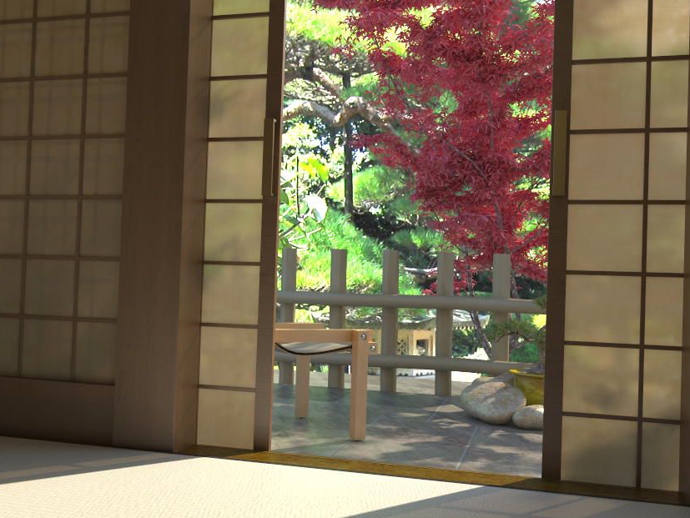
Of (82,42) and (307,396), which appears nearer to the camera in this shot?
(82,42)

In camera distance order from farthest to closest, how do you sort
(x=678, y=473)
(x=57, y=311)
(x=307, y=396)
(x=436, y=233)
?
(x=436, y=233) → (x=307, y=396) → (x=57, y=311) → (x=678, y=473)

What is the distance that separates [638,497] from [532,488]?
333 millimetres

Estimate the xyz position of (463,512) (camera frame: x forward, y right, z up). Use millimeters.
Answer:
(2136, 343, -735)

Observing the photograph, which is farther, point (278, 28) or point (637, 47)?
point (278, 28)

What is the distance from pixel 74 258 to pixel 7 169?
51 cm

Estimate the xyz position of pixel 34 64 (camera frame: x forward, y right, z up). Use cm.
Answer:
(311, -131, 82)

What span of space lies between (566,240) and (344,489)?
3.79 ft

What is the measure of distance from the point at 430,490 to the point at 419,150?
22.7ft

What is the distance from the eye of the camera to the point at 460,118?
6.30 meters

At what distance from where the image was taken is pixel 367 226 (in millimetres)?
8940

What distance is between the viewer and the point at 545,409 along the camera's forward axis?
262cm

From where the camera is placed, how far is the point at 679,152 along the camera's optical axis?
2.56 metres

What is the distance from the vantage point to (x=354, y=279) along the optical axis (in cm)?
892

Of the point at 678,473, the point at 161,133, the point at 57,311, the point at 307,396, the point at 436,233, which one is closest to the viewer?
the point at 678,473

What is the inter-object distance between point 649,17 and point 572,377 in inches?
50.5

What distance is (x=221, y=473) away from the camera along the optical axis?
8.13 ft

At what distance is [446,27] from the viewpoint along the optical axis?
5.12 m

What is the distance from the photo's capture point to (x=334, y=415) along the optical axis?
4279 mm

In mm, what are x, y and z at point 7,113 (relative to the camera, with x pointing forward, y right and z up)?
(3138, -1431, 616)

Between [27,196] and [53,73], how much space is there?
1.72 feet

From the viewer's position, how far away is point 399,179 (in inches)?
352

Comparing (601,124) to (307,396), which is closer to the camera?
(601,124)
